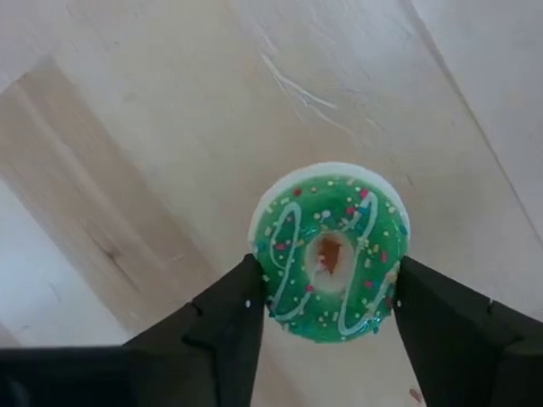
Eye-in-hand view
| point x=476, y=310 or point x=336, y=287 farther away | point x=336, y=287 |
| distance camera to point x=492, y=254 | 11.3 cm |
| point x=103, y=104 → point x=104, y=67 length | 1.1 cm |
